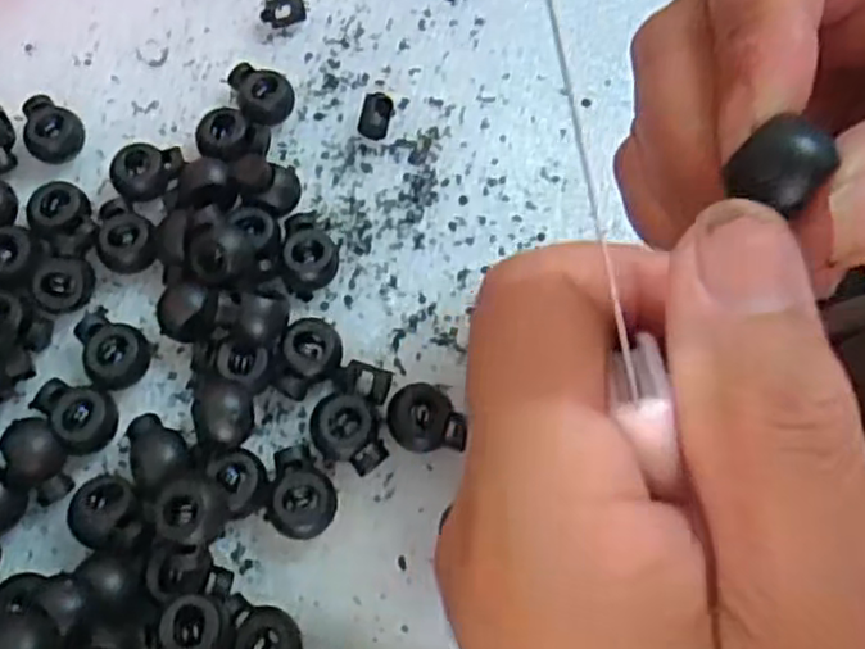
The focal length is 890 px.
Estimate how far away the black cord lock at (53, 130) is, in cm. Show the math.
Opposite edges: (48, 98), (49, 165)
Actual size ≈ 2.1 cm
Size in pixels = sqrt((49 - 48)^2 + (165 - 98)^2) = 67 px
Distance from the camera = focal length * actual size / size in pixels = 890 * 2.1 / 67 = 27.9 cm
